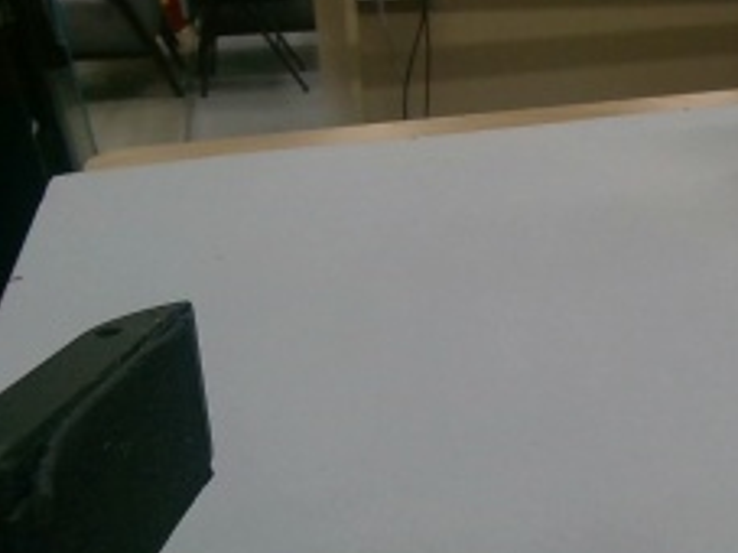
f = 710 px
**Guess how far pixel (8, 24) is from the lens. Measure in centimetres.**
132.0cm or so.

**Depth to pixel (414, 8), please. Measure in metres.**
Depth: 1.557m.

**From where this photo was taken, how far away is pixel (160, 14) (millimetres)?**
It's 3644mm away.

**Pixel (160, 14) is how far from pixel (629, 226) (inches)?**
~145.8in

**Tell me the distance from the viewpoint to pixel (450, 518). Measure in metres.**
It's about 0.180m away.

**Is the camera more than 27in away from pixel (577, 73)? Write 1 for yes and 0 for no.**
1

